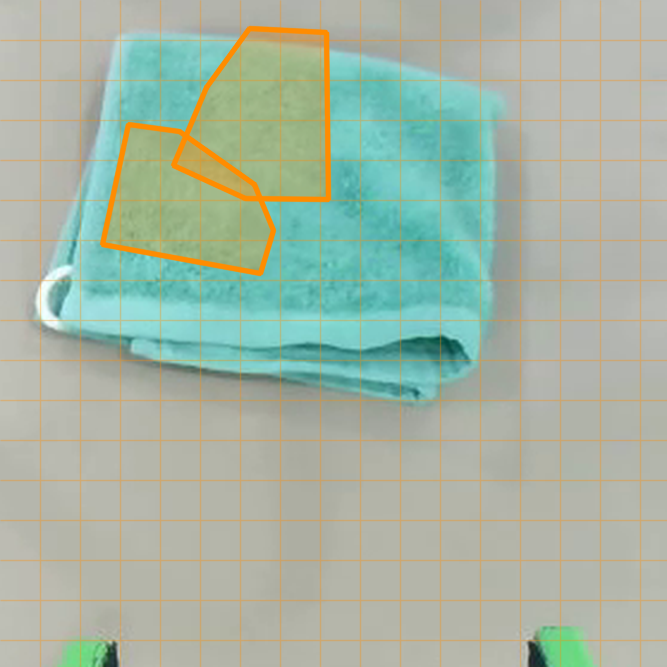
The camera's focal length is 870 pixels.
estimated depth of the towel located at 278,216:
397mm
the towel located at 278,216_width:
197mm
